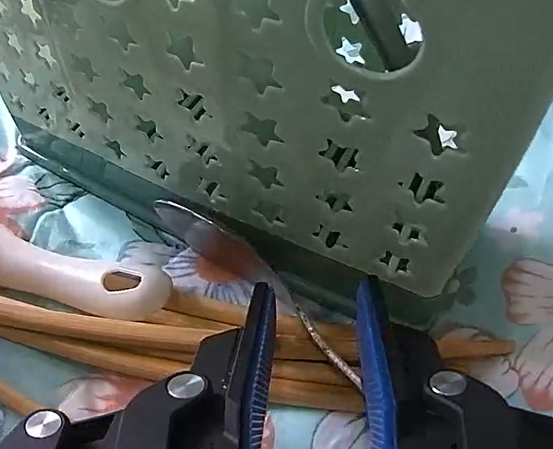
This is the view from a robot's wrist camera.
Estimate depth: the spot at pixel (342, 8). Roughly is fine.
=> 0.07 m
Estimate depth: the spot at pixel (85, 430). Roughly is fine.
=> 0.08 m
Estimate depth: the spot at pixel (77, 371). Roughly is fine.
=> 0.14 m
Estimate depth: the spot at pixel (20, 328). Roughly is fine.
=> 0.14 m
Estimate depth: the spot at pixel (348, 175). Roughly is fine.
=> 0.10 m
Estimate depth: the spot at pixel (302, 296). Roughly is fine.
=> 0.15 m
